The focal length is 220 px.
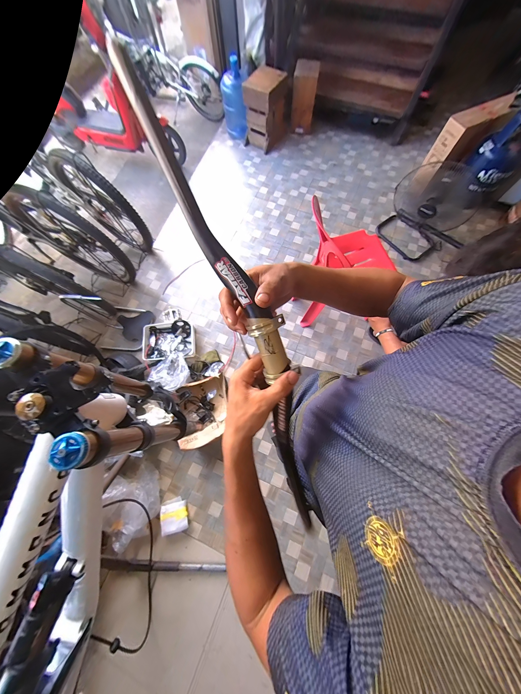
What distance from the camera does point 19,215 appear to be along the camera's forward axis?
4.328 ft

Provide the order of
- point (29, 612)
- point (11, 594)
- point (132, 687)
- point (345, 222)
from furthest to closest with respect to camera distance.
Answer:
point (345, 222), point (132, 687), point (29, 612), point (11, 594)

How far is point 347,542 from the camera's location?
0.214 m

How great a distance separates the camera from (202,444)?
1.229 meters

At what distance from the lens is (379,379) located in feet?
0.876

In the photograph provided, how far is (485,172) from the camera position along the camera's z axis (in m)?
1.558

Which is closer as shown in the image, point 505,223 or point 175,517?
point 175,517

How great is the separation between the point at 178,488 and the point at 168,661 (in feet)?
2.311

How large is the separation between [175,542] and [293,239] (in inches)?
84.66

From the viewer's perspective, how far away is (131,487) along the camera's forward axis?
1.224 meters

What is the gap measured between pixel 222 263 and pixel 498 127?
8.430ft

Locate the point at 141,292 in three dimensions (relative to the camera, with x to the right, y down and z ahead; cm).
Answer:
(-89.5, -41.1, 167.0)

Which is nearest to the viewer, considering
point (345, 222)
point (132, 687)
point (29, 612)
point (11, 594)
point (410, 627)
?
point (410, 627)

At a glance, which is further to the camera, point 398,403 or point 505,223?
point 505,223

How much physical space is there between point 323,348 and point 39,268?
1631 mm

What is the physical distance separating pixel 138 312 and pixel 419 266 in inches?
84.77

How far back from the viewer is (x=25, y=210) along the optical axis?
1312 millimetres

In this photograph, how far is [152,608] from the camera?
43.99 inches

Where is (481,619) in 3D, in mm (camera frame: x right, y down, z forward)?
(124, 154, 125)

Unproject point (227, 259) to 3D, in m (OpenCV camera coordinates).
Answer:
(-0.041, -0.108, 0.274)

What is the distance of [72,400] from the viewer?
280 millimetres

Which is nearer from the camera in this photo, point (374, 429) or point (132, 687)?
point (374, 429)

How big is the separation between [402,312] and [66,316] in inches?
89.39
